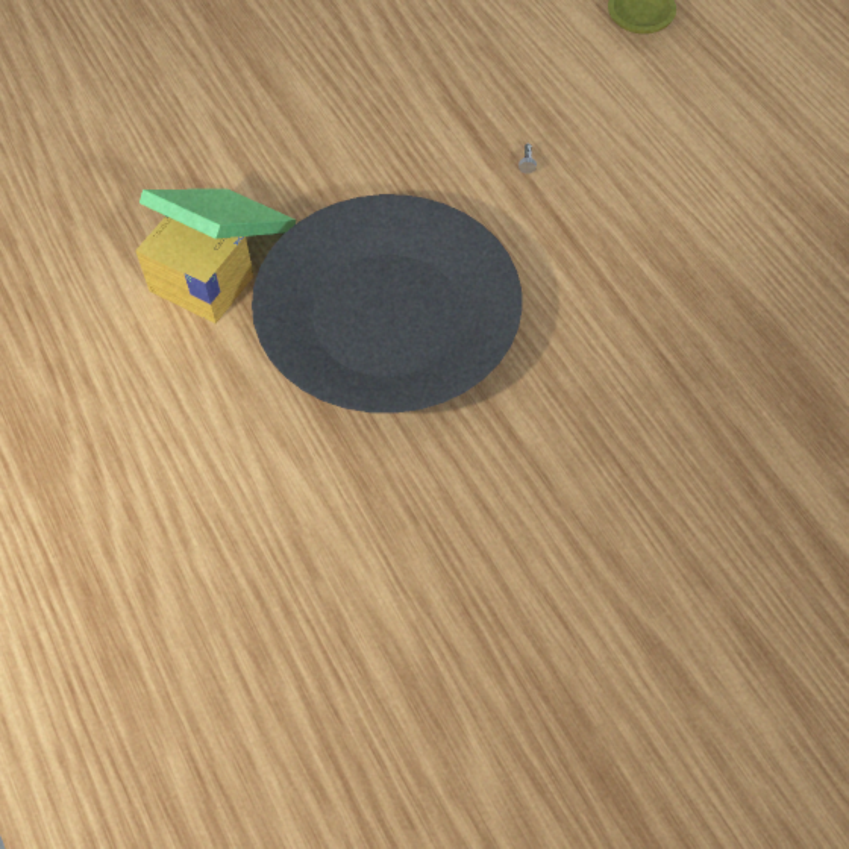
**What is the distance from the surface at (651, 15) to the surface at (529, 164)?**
~186 millimeters

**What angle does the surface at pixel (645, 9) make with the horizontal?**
~1 degree

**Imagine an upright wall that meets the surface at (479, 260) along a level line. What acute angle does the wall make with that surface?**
~62 degrees

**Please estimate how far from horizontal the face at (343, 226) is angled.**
~28 degrees

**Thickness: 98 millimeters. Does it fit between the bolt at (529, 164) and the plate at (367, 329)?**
Nope

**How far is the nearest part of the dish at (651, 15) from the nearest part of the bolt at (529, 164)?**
~138 millimeters

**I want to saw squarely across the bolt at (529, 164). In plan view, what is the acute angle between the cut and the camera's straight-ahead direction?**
~86 degrees

